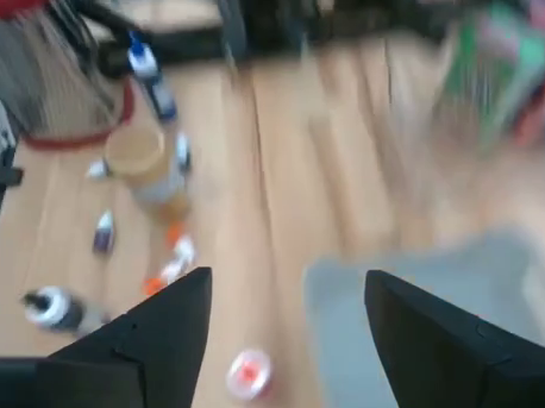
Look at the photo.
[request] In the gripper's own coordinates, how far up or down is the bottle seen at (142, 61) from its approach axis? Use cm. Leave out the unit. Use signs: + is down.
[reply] -6.7
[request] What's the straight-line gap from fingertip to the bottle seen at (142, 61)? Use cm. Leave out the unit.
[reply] 41.8
